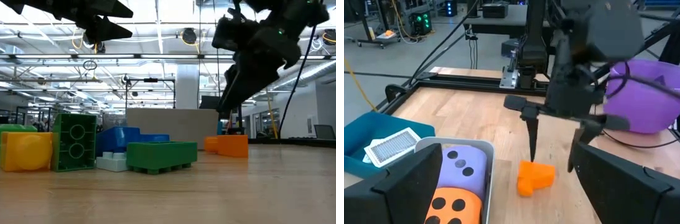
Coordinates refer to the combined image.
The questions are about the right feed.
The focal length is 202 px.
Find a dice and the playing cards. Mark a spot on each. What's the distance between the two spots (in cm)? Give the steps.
Dice: at (459, 167), depth ~ 30.0 cm
Playing cards: at (393, 145), depth ~ 37.6 cm
Offset in the image plane ~ 13.6 cm
Depth offset = 37.6 - 30.0 = 7.6 cm
Distance = sqrt(offset in the image plane**2 + depth offset**2) = sqrt(13.6**2 + 7.6**2) = 15.6 cm
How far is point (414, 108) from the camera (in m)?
0.588
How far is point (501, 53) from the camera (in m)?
3.408
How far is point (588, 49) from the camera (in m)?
0.223
